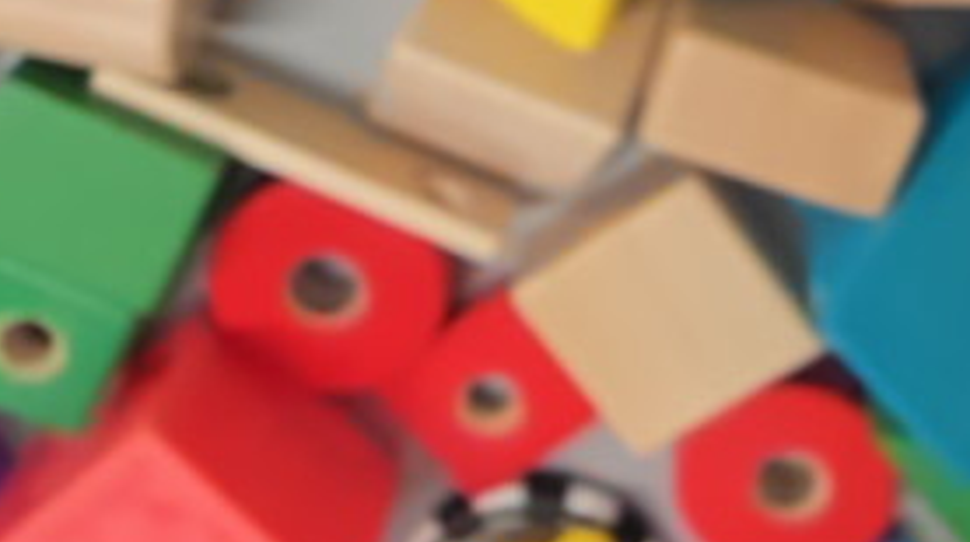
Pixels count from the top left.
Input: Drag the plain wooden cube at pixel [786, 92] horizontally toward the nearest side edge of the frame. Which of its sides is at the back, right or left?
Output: Left.
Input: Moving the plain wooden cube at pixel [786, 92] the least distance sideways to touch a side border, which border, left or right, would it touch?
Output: Right.
